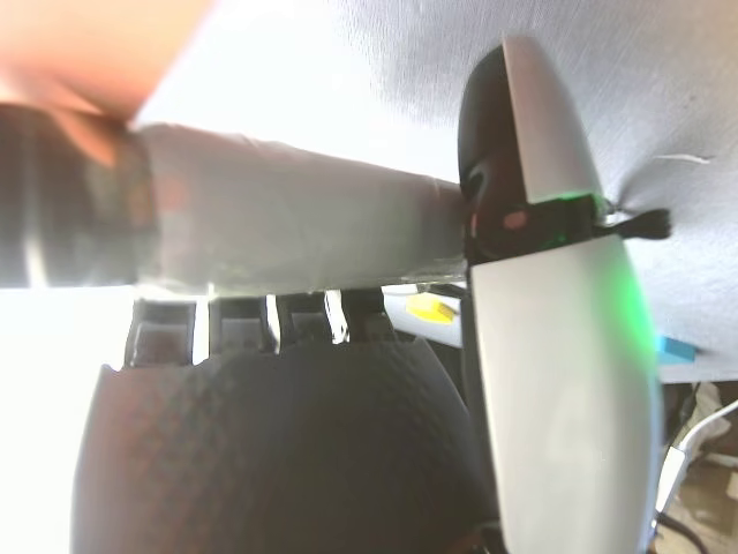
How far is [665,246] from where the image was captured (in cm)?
20.3

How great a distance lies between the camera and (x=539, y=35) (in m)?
0.113

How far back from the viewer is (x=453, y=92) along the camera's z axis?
148 millimetres
